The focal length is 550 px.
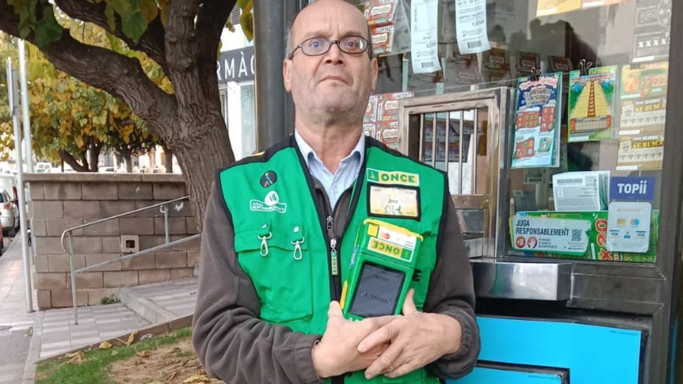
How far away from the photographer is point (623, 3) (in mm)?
1811

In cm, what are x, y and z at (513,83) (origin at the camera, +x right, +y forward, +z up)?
(65, 204, 41)

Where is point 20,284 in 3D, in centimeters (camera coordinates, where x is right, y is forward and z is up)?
(-565, 960, -163)

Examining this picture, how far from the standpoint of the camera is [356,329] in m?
1.14

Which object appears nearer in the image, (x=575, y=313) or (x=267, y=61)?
(x=575, y=313)

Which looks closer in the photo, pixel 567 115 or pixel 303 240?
pixel 303 240

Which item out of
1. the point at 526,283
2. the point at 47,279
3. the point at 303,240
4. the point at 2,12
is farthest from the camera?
the point at 47,279

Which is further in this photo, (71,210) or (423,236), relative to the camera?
(71,210)

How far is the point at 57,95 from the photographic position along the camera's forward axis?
11465 mm

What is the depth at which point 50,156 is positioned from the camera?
17882 millimetres

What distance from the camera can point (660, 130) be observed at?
1688mm

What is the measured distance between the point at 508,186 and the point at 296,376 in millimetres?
1134

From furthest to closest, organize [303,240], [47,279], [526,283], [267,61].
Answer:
[47,279], [267,61], [526,283], [303,240]

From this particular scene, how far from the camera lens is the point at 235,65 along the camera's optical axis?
40.0ft

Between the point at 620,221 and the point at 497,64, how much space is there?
0.74 metres

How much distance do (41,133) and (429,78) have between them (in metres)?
13.3

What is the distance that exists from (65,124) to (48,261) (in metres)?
6.00

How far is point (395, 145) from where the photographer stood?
7.43 feet

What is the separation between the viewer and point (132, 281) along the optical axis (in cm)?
770

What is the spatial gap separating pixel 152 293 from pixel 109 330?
117cm

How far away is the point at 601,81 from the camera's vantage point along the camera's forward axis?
185 cm

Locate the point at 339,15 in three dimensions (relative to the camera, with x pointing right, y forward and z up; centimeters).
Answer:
(-1, 144, 46)

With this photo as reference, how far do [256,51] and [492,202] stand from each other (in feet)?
3.62
